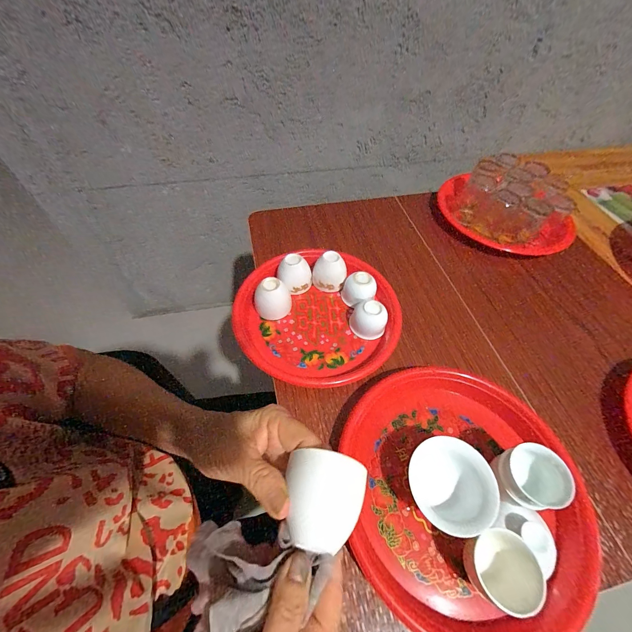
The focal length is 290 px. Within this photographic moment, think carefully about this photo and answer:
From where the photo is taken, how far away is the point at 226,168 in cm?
73.8

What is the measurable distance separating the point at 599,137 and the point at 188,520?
4.379ft

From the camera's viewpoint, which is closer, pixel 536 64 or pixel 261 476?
pixel 261 476

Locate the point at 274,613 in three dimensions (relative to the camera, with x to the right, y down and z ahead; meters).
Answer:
(-0.025, 0.182, 0.180)

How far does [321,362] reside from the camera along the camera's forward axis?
41.0 cm

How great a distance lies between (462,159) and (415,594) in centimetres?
94.9

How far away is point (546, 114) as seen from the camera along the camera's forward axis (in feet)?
2.501

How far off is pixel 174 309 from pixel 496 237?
3.416 feet

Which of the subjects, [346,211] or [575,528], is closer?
[575,528]

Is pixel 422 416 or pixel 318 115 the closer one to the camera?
pixel 422 416

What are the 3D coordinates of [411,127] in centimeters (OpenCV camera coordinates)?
(23.9, -47.0, 73.2)

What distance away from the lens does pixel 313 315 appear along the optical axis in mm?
455

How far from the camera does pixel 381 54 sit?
1.980 feet

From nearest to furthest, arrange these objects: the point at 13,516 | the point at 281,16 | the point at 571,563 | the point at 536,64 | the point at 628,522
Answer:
the point at 13,516
the point at 571,563
the point at 628,522
the point at 281,16
the point at 536,64

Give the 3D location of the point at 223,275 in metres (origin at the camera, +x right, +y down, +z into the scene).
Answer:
(-0.323, -0.142, 1.026)

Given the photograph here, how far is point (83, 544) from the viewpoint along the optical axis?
231 mm

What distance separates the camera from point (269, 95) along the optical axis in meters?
0.627

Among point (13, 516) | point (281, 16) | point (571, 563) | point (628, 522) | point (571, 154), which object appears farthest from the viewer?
point (571, 154)

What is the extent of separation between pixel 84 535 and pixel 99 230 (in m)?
0.817

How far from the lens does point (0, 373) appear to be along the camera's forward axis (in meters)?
0.231

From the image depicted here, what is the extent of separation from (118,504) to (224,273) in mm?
824

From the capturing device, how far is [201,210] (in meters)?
0.811

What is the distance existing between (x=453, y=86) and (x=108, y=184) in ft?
2.783
